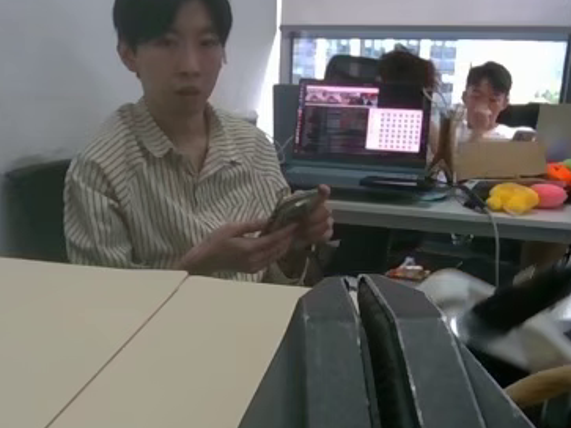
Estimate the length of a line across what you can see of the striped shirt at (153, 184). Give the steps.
Actual size ~ 40.4 cm
Endpoints: (66, 184), (285, 184)
Size in the image = 285 - 66 = 219 px
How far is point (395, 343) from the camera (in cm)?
7.2
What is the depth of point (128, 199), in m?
1.015
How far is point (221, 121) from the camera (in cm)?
111.4
